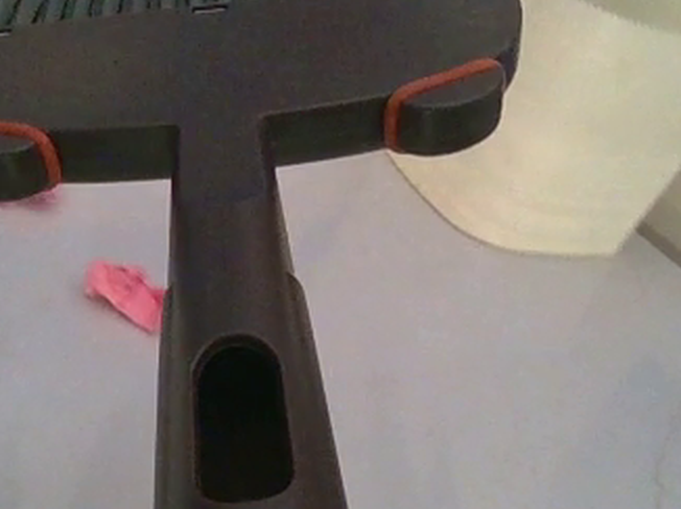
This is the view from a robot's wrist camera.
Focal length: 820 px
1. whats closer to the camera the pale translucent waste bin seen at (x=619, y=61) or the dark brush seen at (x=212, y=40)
dark brush
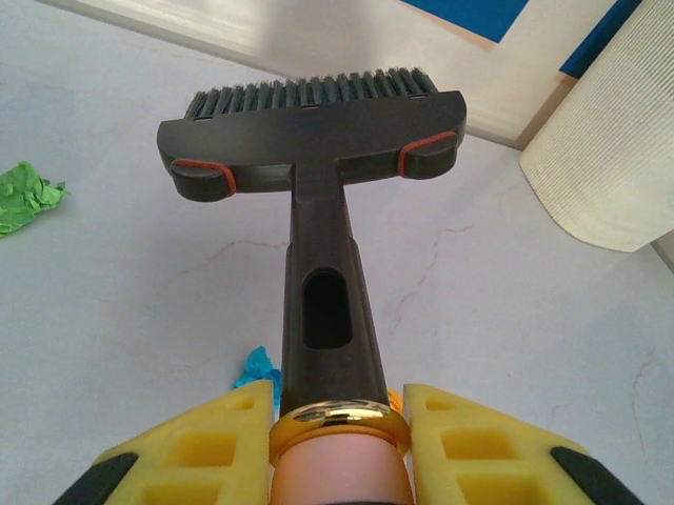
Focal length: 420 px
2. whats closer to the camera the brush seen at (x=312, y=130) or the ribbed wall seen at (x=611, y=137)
brush
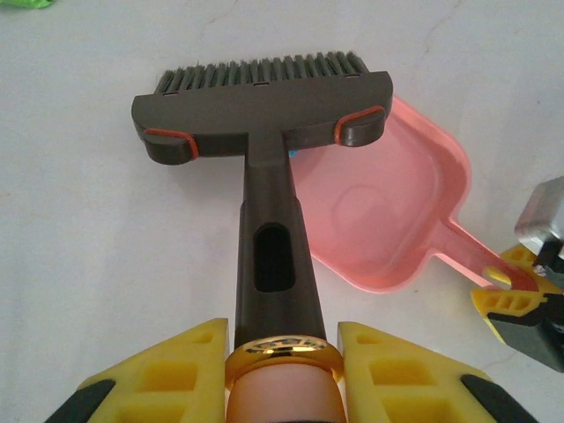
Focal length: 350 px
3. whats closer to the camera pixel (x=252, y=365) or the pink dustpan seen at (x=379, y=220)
pixel (x=252, y=365)
